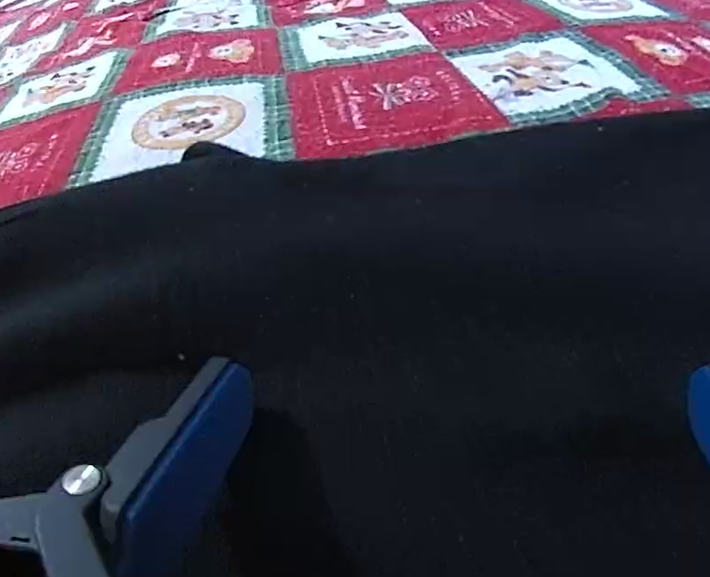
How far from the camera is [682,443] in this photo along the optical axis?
0.322 ft

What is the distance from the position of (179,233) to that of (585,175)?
0.119m

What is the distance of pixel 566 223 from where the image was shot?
0.139 metres

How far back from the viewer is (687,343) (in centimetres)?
11.3

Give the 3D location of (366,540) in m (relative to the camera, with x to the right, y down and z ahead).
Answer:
(0.000, 0.048, 0.098)

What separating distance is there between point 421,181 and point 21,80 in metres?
0.325

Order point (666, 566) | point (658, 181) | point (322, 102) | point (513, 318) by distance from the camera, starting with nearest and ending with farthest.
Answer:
1. point (666, 566)
2. point (513, 318)
3. point (658, 181)
4. point (322, 102)

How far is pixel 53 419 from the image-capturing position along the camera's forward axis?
119 mm

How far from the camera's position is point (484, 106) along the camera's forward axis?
0.720 feet

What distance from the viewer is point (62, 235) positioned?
0.152 meters

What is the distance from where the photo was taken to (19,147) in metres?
0.230

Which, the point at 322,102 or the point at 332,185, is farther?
the point at 322,102

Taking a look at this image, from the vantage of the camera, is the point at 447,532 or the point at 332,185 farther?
the point at 332,185

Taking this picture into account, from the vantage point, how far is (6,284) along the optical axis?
0.475 feet

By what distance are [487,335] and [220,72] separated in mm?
216

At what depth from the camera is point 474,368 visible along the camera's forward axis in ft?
0.390

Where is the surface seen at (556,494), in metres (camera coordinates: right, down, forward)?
(0.037, 0.042, 0.098)

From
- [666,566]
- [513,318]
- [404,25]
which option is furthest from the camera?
[404,25]

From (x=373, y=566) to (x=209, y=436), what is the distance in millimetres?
38

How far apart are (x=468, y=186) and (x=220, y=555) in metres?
0.115

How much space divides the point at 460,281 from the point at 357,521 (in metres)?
0.063

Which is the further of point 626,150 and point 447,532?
point 626,150

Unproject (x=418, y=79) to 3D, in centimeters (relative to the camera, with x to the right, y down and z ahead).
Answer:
(2.8, -10.0, 24.8)
